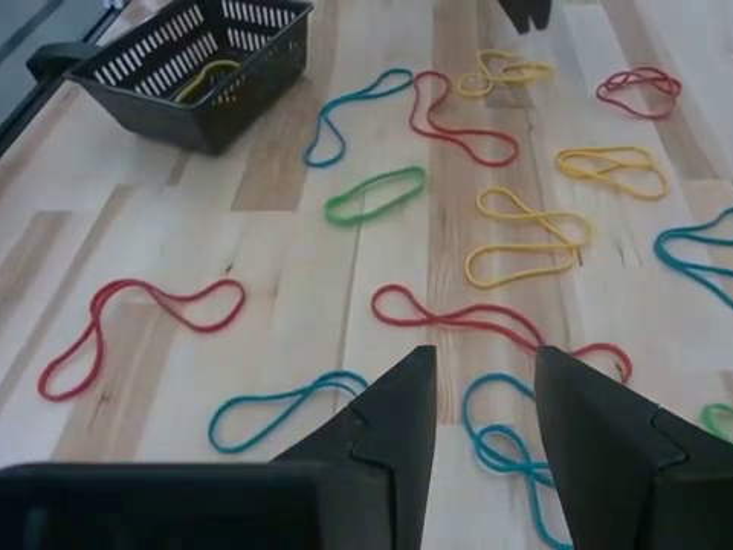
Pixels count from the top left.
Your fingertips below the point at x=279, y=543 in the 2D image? no
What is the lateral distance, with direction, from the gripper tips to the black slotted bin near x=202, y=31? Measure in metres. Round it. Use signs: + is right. -0.22
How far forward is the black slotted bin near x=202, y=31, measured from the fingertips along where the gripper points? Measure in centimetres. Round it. 37
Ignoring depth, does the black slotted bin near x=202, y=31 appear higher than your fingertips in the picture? yes
